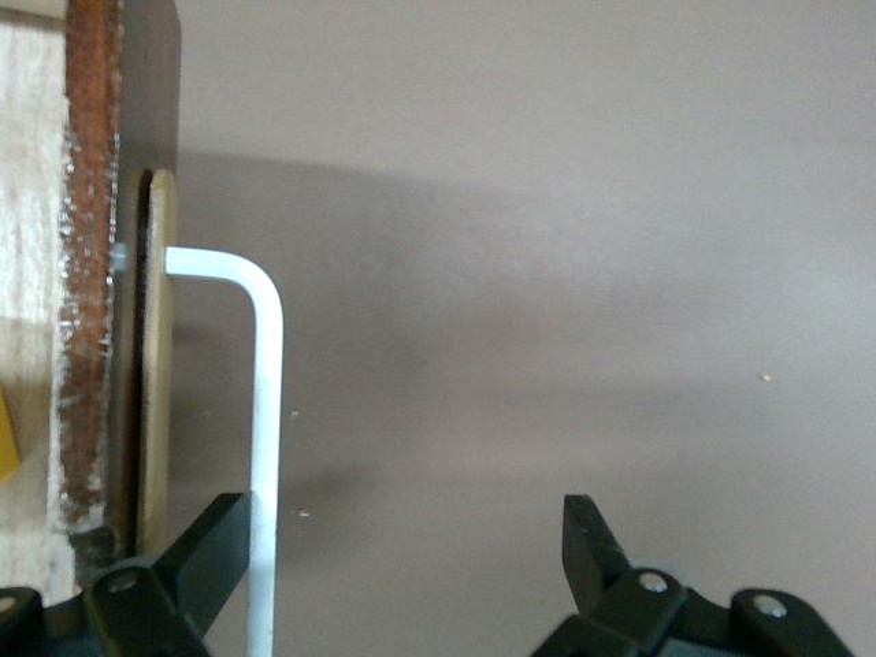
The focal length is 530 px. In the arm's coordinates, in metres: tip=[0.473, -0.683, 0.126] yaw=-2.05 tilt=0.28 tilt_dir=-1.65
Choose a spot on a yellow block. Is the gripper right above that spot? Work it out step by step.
Yellow block: at (7, 441)
Going straight down, the gripper lands at: (362, 453)
Offset right in the picture ≈ -0.123 m
Offset up in the picture ≈ 0.030 m
Picture right, in the arm's axes = (cos(yaw), sin(yaw)) = (cos(-2.05), sin(-2.05)) = (-0.461, -0.887)
Picture up, in the arm's axes = (-sin(yaw), cos(yaw)) = (0.887, -0.461)
Move = offset right × picture right + offset up × picture up = -0.123 × (-0.461, -0.887) + 0.030 × (0.887, -0.461) = (0.083, 0.095) m
Target = tip + move = (0.473, -0.683) + (0.083, 0.095) = (0.556, -0.588) m
Distance to move = √(0.083² + 0.095²) = 0.126 m
Lined up (within 0.02 m)? 0.126 ≥ 0.02, so no
